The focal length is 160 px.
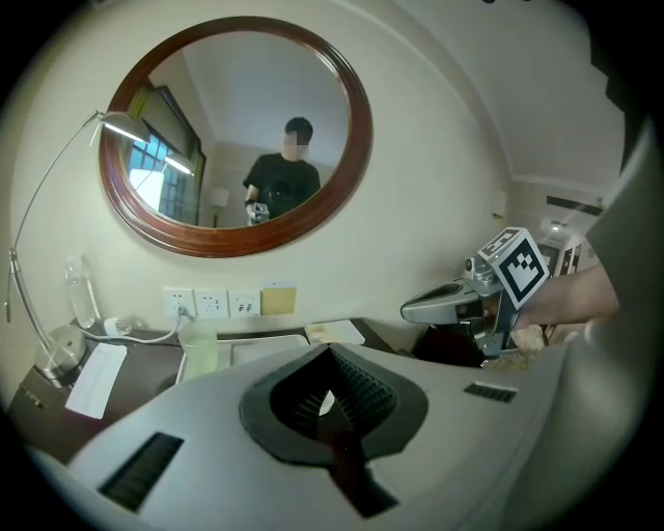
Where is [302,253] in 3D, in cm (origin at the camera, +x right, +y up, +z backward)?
(-7.5, 2.9, -45.6)

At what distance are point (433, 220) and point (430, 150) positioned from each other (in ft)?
1.103

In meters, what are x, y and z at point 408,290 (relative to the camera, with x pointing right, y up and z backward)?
(0.415, -0.142, -0.749)

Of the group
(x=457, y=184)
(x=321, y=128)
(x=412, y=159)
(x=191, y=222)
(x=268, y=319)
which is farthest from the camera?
(x=457, y=184)

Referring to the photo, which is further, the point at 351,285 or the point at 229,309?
the point at 351,285

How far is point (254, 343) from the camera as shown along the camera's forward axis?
14.87 inches

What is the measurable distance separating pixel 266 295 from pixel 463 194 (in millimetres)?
1238

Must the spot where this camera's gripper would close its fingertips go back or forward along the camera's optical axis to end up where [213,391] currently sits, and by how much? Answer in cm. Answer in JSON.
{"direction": "back", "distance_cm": 6.5}

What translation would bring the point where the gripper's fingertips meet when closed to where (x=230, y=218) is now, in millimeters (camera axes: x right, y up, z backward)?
(-242, 163, -225)

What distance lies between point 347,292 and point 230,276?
0.390 meters

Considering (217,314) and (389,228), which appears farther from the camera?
(389,228)

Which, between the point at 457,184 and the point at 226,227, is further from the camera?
the point at 457,184

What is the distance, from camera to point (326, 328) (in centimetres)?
50.6

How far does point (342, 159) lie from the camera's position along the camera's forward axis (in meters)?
0.408

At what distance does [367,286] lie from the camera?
60.7 centimetres

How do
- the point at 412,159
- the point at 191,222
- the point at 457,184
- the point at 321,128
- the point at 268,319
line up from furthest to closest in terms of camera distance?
the point at 457,184
the point at 412,159
the point at 268,319
the point at 321,128
the point at 191,222

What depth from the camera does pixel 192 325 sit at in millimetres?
263

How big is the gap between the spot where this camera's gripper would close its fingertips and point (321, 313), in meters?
0.456

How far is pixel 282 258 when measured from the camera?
435 millimetres

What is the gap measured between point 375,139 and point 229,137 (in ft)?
1.466

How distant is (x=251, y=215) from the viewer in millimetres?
354

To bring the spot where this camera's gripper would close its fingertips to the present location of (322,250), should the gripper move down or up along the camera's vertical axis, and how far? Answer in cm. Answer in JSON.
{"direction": "up", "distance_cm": 9.4}

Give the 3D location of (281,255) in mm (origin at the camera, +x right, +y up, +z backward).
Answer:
(-131, 22, -431)

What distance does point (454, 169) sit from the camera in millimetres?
671

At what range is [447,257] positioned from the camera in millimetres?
862

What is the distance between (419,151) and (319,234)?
58.1 centimetres

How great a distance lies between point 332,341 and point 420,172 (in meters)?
0.753
